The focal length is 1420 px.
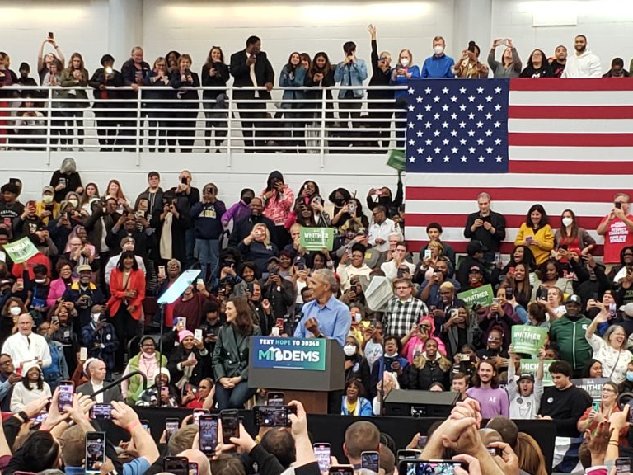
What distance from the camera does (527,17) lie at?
906 inches

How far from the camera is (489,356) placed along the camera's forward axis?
14464mm

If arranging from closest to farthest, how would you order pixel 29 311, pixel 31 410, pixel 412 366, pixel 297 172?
1. pixel 31 410
2. pixel 412 366
3. pixel 29 311
4. pixel 297 172

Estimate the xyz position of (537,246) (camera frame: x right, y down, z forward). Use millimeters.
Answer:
(2723, 117, 17505)

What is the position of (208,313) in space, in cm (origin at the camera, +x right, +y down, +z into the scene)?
(-115, 81, 1516)

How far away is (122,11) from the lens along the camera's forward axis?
24119 millimetres

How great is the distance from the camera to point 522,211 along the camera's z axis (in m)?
18.3

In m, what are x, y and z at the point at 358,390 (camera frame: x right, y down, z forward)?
(0.40, 1.43, 13.29)

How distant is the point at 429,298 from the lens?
631 inches

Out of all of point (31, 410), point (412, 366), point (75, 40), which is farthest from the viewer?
point (75, 40)

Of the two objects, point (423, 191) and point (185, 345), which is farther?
point (423, 191)

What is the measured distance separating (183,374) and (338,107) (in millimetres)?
6892

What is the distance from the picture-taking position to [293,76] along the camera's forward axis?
20.5m

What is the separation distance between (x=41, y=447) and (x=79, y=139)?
1654 cm

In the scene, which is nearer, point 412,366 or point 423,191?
point 412,366

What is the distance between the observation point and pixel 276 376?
1091 centimetres

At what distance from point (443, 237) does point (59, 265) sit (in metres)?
4.95

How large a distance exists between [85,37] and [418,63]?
5.77 meters

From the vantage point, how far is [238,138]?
65.5 ft

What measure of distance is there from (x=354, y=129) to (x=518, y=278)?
4.68 m

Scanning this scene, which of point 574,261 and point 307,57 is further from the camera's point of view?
point 307,57

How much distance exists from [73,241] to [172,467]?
1208cm

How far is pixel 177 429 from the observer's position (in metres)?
8.25
